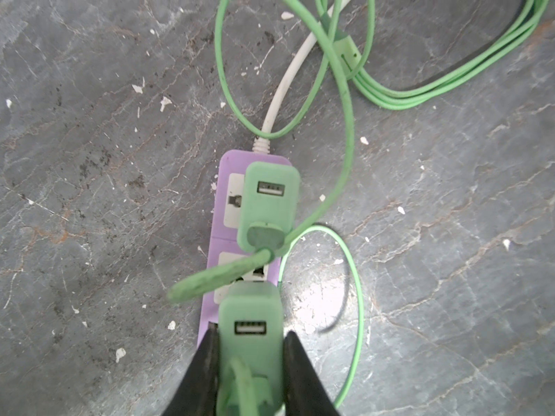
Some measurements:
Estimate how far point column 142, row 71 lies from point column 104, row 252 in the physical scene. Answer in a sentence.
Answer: Going straight from point column 104, row 252 to point column 142, row 71 covers 5.6 inches.
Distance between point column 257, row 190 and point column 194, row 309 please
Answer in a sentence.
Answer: The vector from point column 257, row 190 to point column 194, row 309 has a length of 5.1 inches.
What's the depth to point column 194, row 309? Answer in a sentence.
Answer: From the viewpoint of this photo, point column 194, row 309 is 7.3 inches away.
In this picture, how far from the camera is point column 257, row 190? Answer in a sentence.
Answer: Point column 257, row 190 has a depth from the camera of 4.2 inches.
